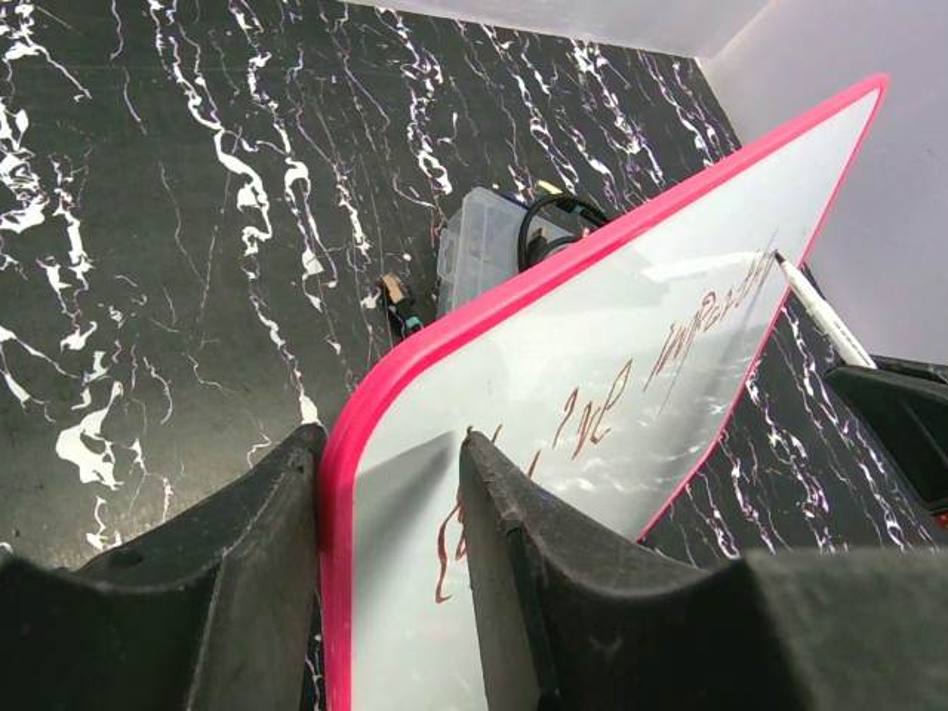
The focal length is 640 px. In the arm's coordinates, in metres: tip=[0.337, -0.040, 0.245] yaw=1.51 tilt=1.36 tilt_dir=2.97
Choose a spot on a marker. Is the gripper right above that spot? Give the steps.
Marker: pixel (824, 314)
Going straight down, the gripper lands at: (389, 438)
Gap right in the image ≈ 0.275 m
Gap up in the image ≈ 0.125 m
Image right, in the arm's axes = (cos(yaw), sin(yaw)) = (cos(1.51), sin(1.51)) = (0.061, 0.998)
Image up, in the arm's axes = (-sin(yaw), cos(yaw)) = (-0.998, 0.061)
Move = gap right × image right + gap up × image up = 0.275 × (0.061, 0.998) + 0.125 × (-0.998, 0.061) = (-0.108, 0.282) m
Target = tip + move = (0.337, -0.040) + (-0.108, 0.282) = (0.229, 0.242) m
Distance to move = √((-0.108)² + 0.282²) = 0.302 m
Lined up (within 0.02 m)? 0.302 ≥ 0.02, so no
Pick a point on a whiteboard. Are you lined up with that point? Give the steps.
Whiteboard: pixel (593, 363)
Going straight down, the gripper lands at: (389, 438)
Gap right in the image ≈ 0.074 m
Gap up in the image ≈ 0.039 m
Image right, in the arm's axes = (cos(yaw), sin(yaw)) = (cos(1.51), sin(1.51)) = (0.061, 0.998)
Image up, in the arm's axes = (-sin(yaw), cos(yaw)) = (-0.998, 0.061)
Move = gap right × image right + gap up × image up = 0.074 × (0.061, 0.998) + 0.039 × (-0.998, 0.061) = (-0.034, 0.076) m
Target = tip + move = (0.337, -0.040) + (-0.034, 0.076) = (0.303, 0.036) m
Distance to move = √((-0.034)² + 0.076²) = 0.083 m
Lined up (within 0.02 m)? 0.083 ≥ 0.02, so no
